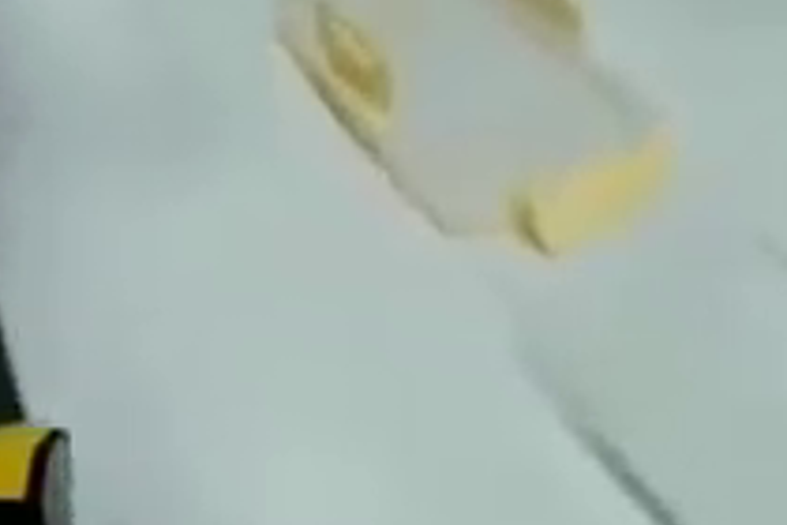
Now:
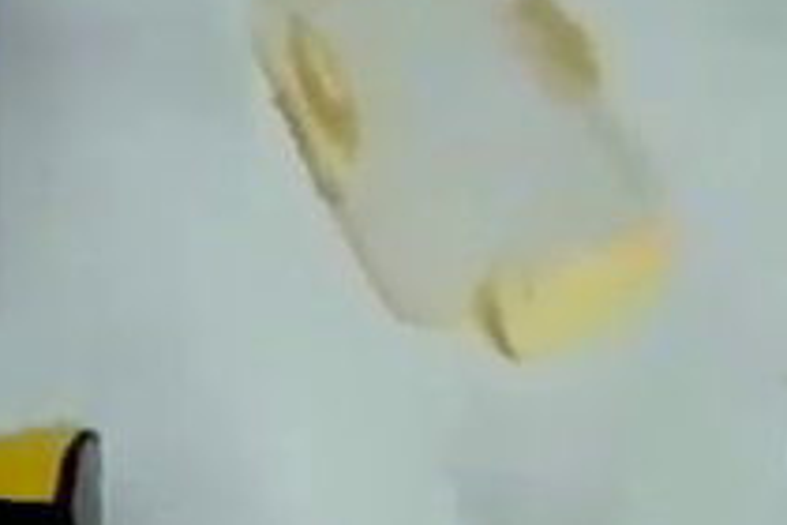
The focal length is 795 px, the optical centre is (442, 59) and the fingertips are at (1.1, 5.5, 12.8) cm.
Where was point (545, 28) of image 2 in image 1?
out of view
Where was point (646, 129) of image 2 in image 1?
[633, 68]
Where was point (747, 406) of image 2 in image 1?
[757, 282]
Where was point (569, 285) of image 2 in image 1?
[587, 191]
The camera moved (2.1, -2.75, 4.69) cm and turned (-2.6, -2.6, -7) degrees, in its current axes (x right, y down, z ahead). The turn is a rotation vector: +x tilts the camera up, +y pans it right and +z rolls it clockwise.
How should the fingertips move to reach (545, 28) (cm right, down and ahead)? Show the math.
Match in image 1: out of view, so can't triangulate
Depth by eye ≈ 31.2 cm
Right of the camera = (x - centre x) · depth / focal length = (545 - 442) · 31.2 / 795 = 4.0 cm
Down from the camera = (y - centre y) · depth / focal length = (28 - 59) · 31.2 / 795 = -1.2 cm
Offset = (right, down, depth) - fingertips = (4.0, -1.2, 31.2) - (1.1, 5.5, 12.8) = (2.9, -6.7, 18.4) cm
Would closing now pinch that exact spot? no
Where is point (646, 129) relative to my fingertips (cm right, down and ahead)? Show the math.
Match in image 1: (633, 68)
Lens distortion: small
With the camera's turn undone = (633, 68) rotated by (2.6, 2.6, 7) degrees = (671, 58)
Shift in y = 58 - 129 = -71 px
Pixels from centre = 58 - 59 = -1 px
Depth = (focal length · move down - pixels from centre · move ahead) / shift = (795 · (-2.75) - (-1) · 4.69) / (-71) = (-2186.25 - (-4.69)) / (-71) = -2181.56 / (-71) = 30.7 cm
Right of the camera ≈ 8.1 cm
Down from the camera ≈ 2.8 cm
Offset = (right, down, depth) - fingertips = (8.1, 2.8, 30.7) - (1.1, 5.5, 12.8) = (7.0, -2.7, 17.9) cm
Would closing now pinch that exact spot? no
